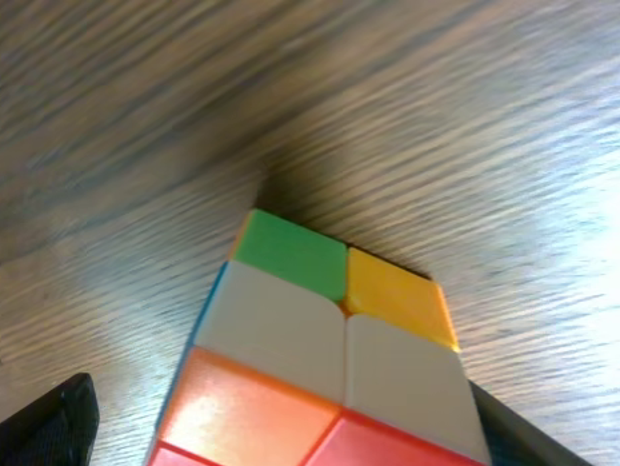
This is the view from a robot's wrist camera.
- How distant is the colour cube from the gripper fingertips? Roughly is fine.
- 3 centimeters
